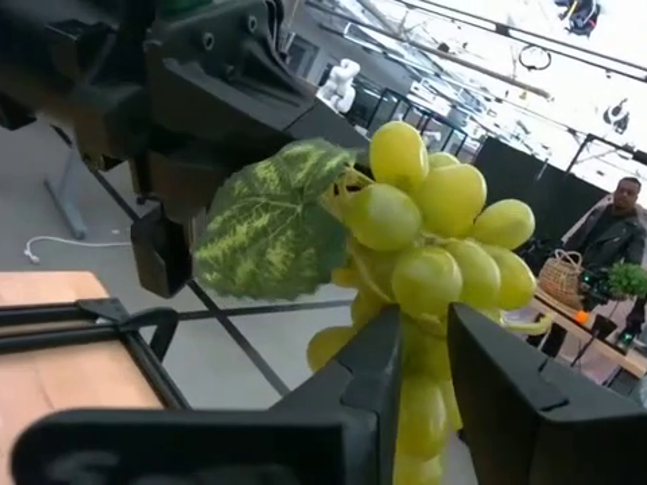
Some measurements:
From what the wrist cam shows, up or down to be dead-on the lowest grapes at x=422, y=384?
down
